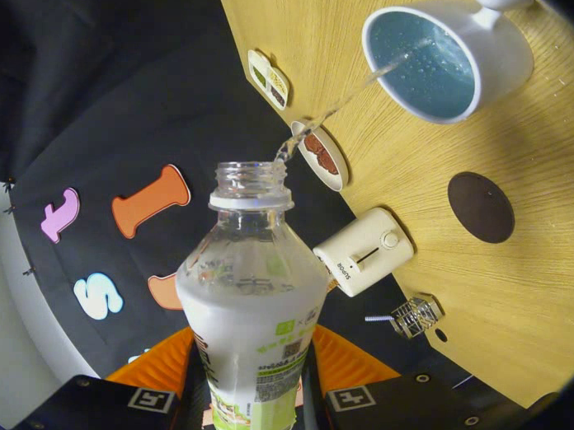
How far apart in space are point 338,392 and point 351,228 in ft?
1.364

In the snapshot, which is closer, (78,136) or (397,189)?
(397,189)

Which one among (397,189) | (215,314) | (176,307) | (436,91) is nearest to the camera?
(215,314)

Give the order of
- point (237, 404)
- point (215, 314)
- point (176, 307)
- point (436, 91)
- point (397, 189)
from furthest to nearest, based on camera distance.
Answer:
point (176, 307), point (397, 189), point (436, 91), point (237, 404), point (215, 314)

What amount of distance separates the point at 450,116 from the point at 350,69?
0.254 meters

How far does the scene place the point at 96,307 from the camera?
2.565ft

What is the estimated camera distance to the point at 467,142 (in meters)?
0.219

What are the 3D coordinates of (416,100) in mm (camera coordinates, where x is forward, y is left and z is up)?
(132, -78, 75)

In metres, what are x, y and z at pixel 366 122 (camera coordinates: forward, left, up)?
(0.372, -0.122, 0.157)

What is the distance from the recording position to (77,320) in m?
0.793

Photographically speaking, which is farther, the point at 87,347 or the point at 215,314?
the point at 87,347

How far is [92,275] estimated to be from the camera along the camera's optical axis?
2.616 feet

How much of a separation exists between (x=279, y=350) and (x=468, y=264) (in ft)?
1.227

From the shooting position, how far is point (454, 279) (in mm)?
406

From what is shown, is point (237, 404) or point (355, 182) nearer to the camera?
point (237, 404)

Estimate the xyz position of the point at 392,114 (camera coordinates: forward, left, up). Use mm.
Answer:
(304, -138, 143)

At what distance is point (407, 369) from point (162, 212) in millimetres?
1011

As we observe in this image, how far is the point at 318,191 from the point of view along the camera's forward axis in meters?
0.765

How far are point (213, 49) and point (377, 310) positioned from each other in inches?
47.84

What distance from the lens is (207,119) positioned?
82.4cm

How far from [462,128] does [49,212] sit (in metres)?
1.391

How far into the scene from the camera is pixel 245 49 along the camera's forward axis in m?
0.569

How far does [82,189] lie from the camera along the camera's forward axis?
84.4 centimetres
